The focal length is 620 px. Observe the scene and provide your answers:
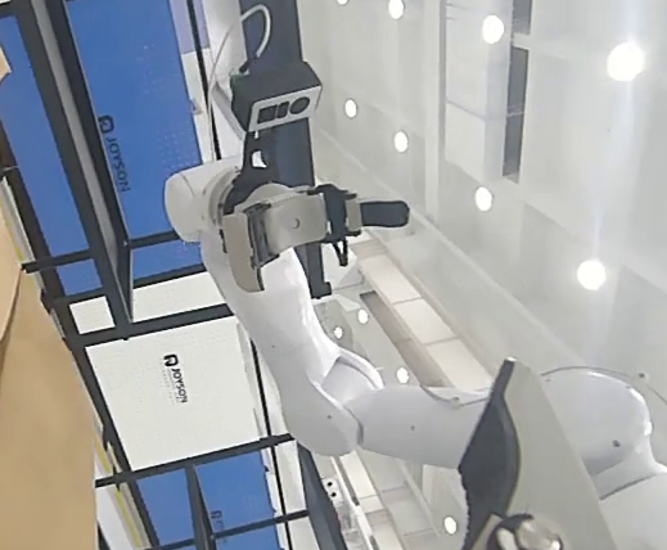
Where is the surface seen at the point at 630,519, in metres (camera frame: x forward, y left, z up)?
(0.472, -0.213, -0.177)

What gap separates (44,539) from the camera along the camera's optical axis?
25.4cm

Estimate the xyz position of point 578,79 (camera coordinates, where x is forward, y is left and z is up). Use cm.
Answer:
(517.6, -180.2, 145.0)

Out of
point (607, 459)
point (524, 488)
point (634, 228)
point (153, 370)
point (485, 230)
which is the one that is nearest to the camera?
point (524, 488)

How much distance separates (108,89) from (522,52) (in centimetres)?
357.6

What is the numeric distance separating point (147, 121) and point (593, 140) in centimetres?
368.7

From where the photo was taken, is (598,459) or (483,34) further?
(483,34)

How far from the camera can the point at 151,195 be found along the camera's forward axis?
3.118 m

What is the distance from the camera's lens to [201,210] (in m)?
0.603

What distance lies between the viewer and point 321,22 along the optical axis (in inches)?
255.13

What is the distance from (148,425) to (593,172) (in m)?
3.963

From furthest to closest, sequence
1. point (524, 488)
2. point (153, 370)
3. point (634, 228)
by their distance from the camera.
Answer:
point (634, 228) → point (153, 370) → point (524, 488)

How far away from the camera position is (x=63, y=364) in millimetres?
387

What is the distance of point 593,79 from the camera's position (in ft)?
16.795

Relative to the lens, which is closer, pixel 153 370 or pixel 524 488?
pixel 524 488

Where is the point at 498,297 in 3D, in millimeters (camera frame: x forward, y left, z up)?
(6023, -1471, -219)

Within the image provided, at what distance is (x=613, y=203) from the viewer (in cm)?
529.7

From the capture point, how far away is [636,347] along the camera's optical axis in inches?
213.85

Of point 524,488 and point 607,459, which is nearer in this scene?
point 524,488

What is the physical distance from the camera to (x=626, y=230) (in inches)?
208.48

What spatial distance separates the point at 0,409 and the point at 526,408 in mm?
233

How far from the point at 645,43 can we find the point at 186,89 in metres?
3.402

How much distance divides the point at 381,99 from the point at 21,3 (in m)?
5.835
